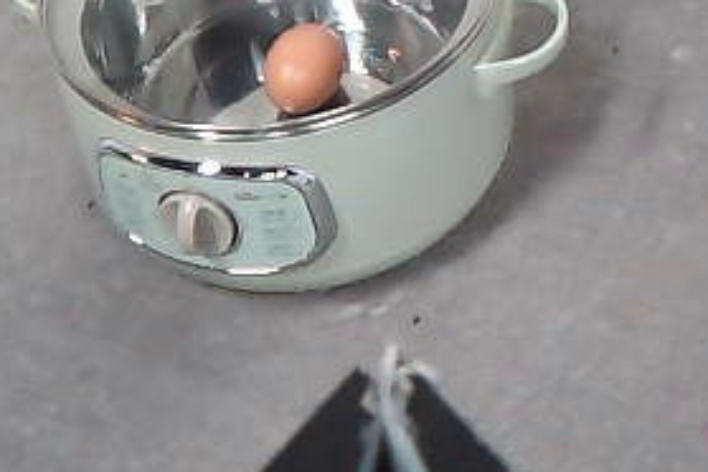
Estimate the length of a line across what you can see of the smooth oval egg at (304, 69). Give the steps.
Real span ≈ 4.5 cm
Edges: (262, 69), (343, 69)
Span in pixels = 343 − 262 = 81 px
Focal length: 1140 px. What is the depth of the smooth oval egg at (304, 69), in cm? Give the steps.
Depth = focal length × real span / span in pixels = 1140 × 4.5 / 81 = 63.3 cm
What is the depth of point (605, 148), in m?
0.668
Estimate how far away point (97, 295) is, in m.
0.629
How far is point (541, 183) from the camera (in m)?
0.655
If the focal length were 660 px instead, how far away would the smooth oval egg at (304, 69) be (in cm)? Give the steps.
Depth = focal length × real span / span in pixels = 660 × 4.5 / 81 = 36.7 cm
